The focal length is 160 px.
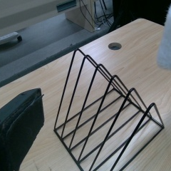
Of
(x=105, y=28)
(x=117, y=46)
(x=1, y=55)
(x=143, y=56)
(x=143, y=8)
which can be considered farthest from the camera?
(x=105, y=28)

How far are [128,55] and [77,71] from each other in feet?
0.602

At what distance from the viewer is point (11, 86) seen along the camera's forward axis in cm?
47.4

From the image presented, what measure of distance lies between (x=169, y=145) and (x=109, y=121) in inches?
5.25

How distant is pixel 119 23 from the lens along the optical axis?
59.84 inches

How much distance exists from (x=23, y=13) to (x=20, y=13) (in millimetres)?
28

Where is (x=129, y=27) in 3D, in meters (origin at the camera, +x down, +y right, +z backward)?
(-0.243, 0.187, -0.634)

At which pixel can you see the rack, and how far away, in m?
(106, 117), 0.366 m

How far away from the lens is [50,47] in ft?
5.475

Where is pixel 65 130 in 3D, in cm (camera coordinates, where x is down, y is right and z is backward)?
(10.3, -4.4, -35.6)

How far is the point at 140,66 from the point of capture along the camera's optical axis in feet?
1.551

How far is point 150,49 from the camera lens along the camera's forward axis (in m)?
0.523

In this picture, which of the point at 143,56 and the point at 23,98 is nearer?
the point at 23,98

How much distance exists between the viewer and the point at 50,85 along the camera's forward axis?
45.8cm

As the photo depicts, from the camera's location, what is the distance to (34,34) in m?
1.885

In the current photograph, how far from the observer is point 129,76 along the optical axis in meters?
0.448

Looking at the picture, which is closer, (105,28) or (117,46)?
(117,46)

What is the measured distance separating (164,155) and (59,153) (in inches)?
8.35
